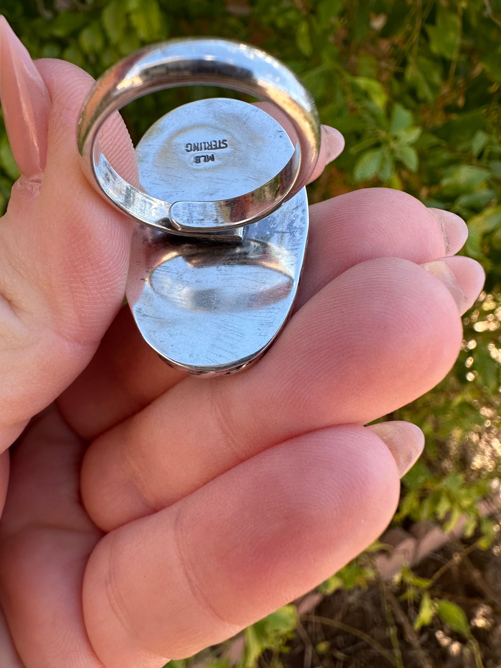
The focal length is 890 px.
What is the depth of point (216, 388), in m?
0.097
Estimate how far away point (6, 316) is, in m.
0.091
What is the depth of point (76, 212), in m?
0.087
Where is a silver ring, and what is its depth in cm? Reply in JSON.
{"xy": [200, 72], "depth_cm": 7.5}
